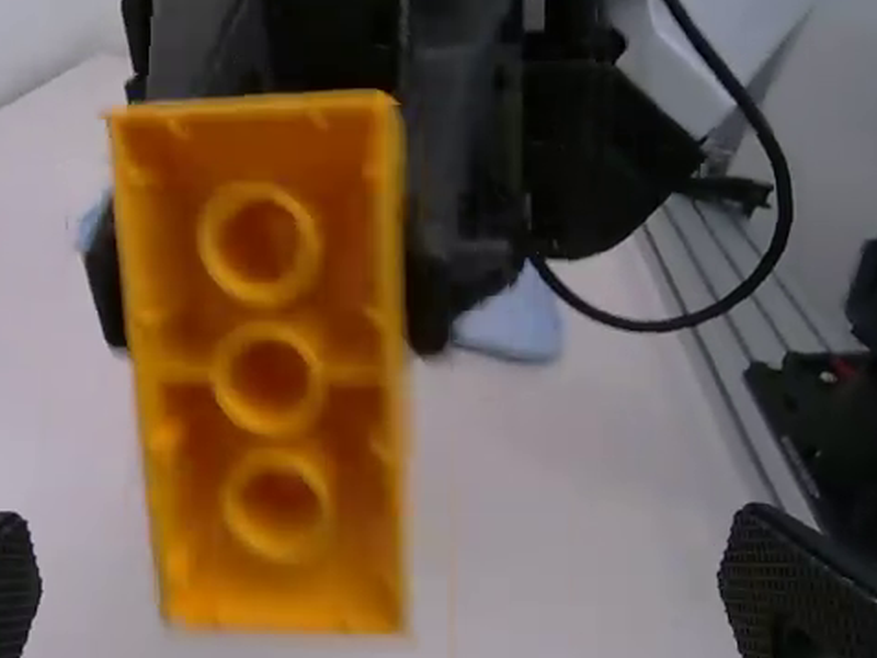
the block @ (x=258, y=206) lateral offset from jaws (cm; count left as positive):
1.3
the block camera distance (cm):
7.8
